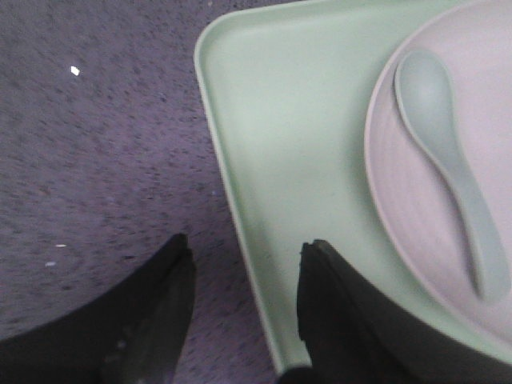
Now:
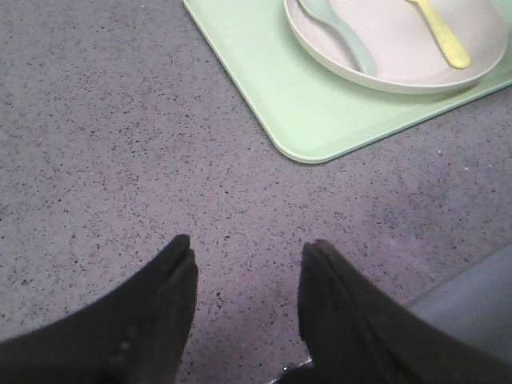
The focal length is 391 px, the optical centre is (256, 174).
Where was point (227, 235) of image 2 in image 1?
out of view
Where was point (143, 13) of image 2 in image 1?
[132, 70]
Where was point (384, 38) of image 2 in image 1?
out of view
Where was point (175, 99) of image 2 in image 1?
hidden
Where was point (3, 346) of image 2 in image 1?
on the gripper
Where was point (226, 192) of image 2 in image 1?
out of view
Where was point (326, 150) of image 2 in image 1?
out of view
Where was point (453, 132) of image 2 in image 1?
out of view
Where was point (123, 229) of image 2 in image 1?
out of view
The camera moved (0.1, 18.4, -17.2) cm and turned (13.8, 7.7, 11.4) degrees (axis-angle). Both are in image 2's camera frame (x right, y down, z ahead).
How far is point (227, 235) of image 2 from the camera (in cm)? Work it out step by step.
Match in image 1: out of view, so can't triangulate
Depth by eye ≈ 28.7 cm
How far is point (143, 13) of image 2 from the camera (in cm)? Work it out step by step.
Match in image 1: (132, 70)
Lens distortion: small
Without the rotation = (132, 70) rotated by (-13.8, -7.7, -11.4) degrees = (66, 195)
Parallax in y = 195 - 13 = 182 px
Pixels from centre = 195 - 174 = 21 px
Depth = (focal length · move down - pixels from centre · move ahead) / parallax = (391 · 18.4 - 21 · (-17.2)) / 182 = (7194.4 - (-361.2)) / 182 = 7555.6 / 182 = 41.5 cm
